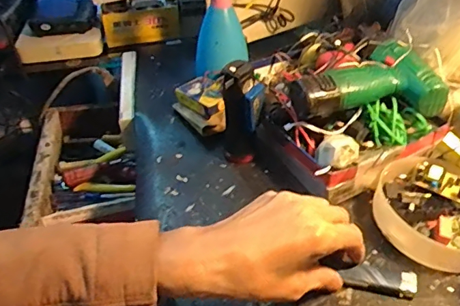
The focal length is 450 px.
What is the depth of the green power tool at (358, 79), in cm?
55.2
